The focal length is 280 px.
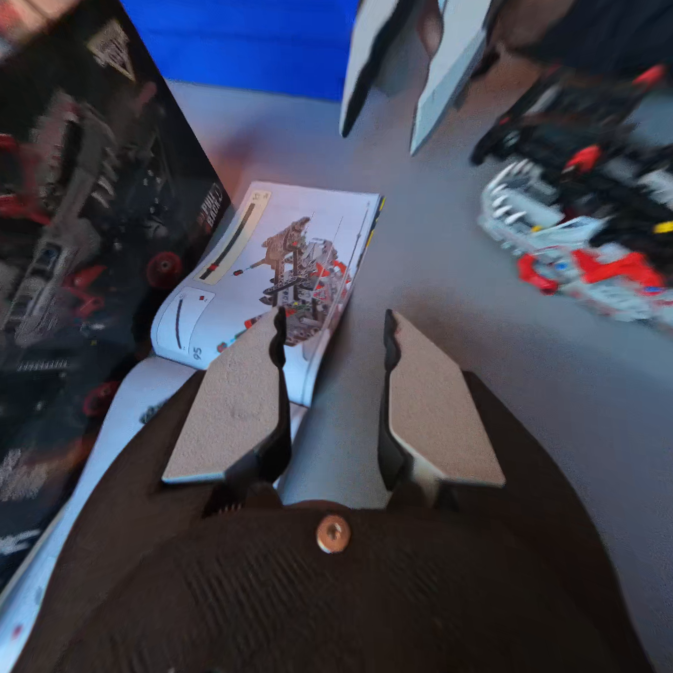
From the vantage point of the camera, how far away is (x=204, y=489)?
0.198 feet

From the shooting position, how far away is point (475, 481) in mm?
62

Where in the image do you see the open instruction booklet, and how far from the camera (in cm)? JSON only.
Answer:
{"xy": [291, 262], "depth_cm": 23.4}

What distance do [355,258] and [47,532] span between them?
0.27 meters

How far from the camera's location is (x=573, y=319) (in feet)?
0.62

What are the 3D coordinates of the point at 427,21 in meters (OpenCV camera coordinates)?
(0.065, -0.226, 0.203)

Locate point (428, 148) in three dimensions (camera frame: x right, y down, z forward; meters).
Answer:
(0.087, -0.178, 0.268)

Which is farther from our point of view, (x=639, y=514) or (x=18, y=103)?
(x=639, y=514)

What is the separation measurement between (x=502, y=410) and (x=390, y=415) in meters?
0.03

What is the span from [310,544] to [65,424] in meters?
0.20

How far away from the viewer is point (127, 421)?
7.23 inches

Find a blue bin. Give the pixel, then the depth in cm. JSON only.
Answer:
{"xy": [236, 43], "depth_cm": 29.7}

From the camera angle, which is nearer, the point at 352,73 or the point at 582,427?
the point at 582,427

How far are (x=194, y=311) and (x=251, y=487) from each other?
17.5cm

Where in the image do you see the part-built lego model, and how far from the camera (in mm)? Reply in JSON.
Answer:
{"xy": [582, 236], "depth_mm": 152}

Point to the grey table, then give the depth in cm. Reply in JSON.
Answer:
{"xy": [540, 393], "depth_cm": 17.4}

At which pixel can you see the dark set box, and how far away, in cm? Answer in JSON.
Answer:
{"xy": [91, 182], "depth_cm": 15.5}

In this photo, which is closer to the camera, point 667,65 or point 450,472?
point 450,472

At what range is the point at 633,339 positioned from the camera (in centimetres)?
17.9

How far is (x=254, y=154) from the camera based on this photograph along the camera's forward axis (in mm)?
296

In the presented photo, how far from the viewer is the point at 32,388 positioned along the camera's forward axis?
150mm

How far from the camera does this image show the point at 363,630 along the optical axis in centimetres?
4.0
